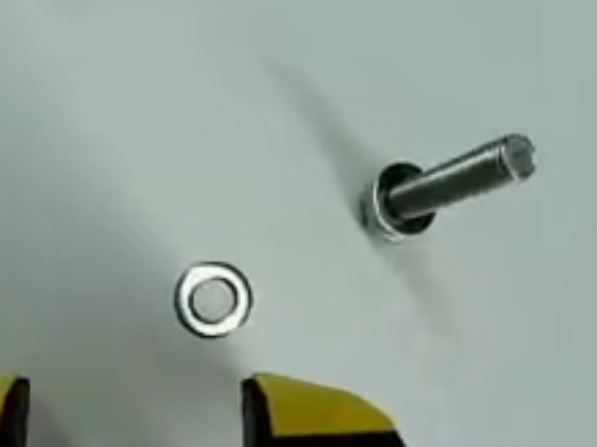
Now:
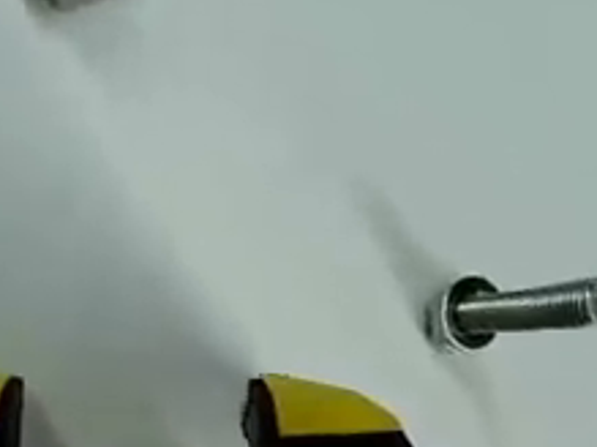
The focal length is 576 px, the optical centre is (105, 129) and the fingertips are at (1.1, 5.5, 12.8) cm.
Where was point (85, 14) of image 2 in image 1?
out of view
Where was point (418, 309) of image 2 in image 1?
[352, 197]
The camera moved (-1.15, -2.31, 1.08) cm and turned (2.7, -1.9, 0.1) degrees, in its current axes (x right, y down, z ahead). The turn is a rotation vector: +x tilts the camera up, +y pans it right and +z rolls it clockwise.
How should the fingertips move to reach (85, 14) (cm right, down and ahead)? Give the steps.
Same point in image 1: out of view, so can't triangulate
Depth ≈ 16.6 cm
Right of the camera = (x - centre x) * depth / focal length = (85 - 105) * 16.6 / 576 = -0.6 cm
Down from the camera = (y - centre y) * depth / focal length = (14 - 129) * 16.6 / 576 = -3.3 cm
Offset = (right, down, depth) - fingertips = (-0.6, -3.3, 16.6) - (1.1, 5.5, 12.8) = (-1.7, -8.8, 3.8) cm
Between the fingers? no
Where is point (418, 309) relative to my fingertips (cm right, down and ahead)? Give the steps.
Same point in image 1: (352, 197)
Lens distortion: too large to triangulate
Depth ≈ 13.3 cm
Right of the camera ≈ 8.4 cm
Down from the camera ≈ 4.8 cm
Offset = (right, down, depth) - fingertips = (8.4, 4.8, 13.3) - (1.1, 5.5, 12.8) = (7.3, -0.7, 0.5) cm
Between the fingers? no
